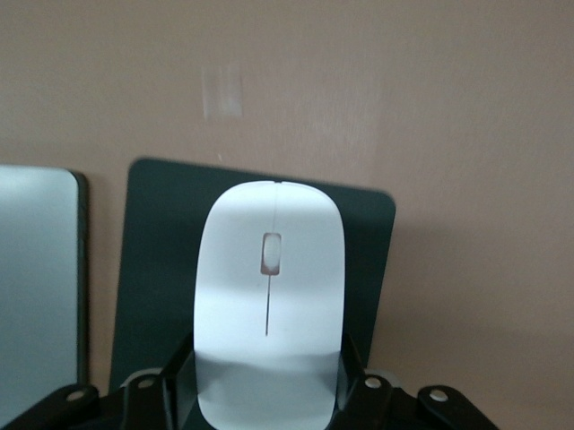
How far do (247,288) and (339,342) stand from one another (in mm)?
43

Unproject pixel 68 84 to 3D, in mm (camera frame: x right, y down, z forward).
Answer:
(-135, -82, 209)

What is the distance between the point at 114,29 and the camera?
0.20 m

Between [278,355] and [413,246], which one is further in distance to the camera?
[413,246]

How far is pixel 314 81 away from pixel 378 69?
3.8 cm

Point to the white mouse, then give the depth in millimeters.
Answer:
(270, 287), 135 millimeters

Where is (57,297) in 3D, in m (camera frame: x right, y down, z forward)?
(-0.142, 0.048, 0.211)

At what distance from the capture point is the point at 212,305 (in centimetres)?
13.6

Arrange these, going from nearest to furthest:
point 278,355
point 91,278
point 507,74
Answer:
point 278,355, point 507,74, point 91,278

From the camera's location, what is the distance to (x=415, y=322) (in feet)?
0.70

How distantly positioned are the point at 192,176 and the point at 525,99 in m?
0.20

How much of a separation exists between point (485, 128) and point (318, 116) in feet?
0.32

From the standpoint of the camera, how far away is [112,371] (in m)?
0.23

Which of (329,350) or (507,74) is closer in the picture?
(329,350)

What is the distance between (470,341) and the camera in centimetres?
21.3

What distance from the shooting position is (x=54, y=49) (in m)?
0.21

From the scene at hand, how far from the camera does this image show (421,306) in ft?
0.70

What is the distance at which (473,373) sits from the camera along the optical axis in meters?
0.21
